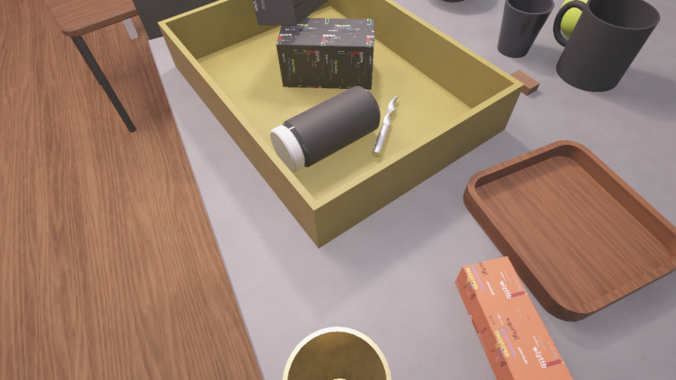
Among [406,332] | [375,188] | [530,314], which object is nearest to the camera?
[530,314]

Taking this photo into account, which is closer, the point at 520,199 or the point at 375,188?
the point at 375,188

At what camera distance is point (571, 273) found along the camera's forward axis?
0.412 metres

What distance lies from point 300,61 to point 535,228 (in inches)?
14.33

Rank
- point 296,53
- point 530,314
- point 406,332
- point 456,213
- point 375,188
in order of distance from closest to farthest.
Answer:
point 530,314 → point 406,332 → point 375,188 → point 456,213 → point 296,53

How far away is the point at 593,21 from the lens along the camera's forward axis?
52.2 centimetres

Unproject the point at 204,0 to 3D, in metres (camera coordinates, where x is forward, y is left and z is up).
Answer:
(0.976, 0.321, 0.458)

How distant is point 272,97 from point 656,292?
50.6 centimetres

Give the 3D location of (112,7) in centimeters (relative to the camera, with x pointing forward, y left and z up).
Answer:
(134.9, 75.3, 61.0)

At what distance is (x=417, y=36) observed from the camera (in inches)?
22.78

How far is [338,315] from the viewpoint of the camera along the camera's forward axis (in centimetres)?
39.5

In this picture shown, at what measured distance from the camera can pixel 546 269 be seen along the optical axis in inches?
16.35

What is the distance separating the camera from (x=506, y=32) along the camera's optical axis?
1.985ft

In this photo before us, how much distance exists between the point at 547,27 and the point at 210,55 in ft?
1.829

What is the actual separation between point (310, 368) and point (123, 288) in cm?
114.3

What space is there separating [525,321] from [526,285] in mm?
66

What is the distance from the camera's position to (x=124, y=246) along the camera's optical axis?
4.364ft

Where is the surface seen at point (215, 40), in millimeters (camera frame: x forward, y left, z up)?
(638, 193, 236)

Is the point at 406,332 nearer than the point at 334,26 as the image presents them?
Yes

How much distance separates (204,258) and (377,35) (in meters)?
0.937

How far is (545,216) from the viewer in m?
0.454

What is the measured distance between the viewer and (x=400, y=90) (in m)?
0.586

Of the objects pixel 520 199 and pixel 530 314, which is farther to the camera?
pixel 520 199
